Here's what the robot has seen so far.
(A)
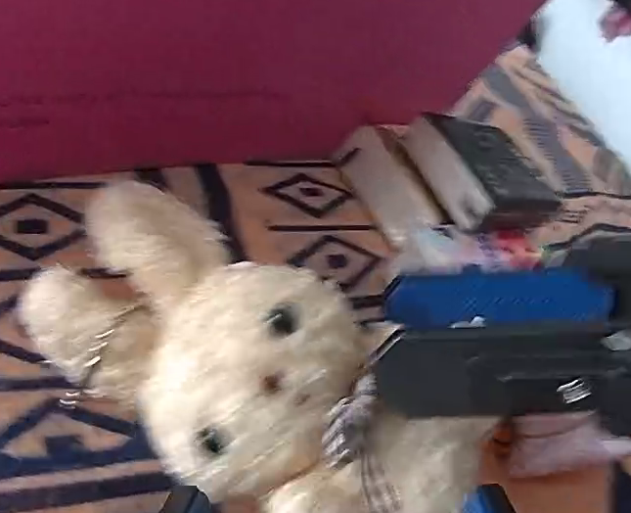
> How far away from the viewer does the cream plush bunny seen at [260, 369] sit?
Approximately 4.3 inches.
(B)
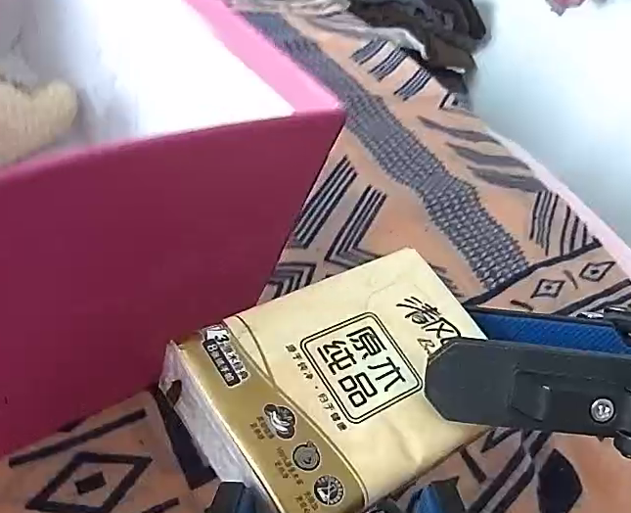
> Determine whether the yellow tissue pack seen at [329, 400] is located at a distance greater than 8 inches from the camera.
no
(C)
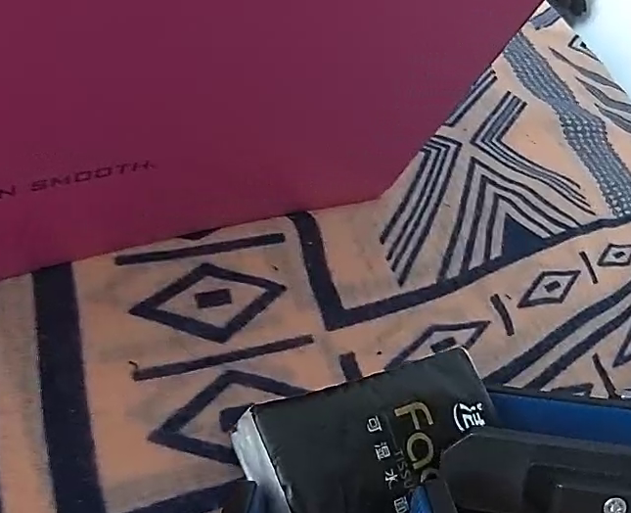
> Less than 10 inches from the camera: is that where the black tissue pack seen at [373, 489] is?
yes
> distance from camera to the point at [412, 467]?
Its depth is about 4.8 inches.
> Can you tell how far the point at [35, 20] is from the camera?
Somewhere near 3.2 inches.
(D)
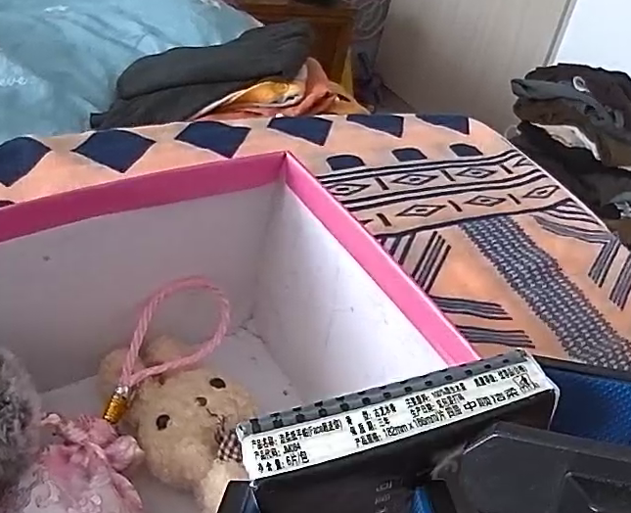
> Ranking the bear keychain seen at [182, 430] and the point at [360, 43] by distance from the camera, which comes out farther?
It would be the point at [360, 43].
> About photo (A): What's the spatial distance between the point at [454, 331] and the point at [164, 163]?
4.7 inches or so.
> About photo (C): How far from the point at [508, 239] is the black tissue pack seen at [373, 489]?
My estimate is 5.4 inches.
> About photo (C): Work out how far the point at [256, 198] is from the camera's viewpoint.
Somewhere near 6.5 inches.
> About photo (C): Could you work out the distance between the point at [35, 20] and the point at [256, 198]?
That's roughly 3.5 inches.
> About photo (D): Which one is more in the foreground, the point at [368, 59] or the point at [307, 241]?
It's the point at [307, 241].
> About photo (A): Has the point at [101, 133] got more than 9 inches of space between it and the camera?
no
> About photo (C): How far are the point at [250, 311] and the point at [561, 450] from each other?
About 3.3 inches.
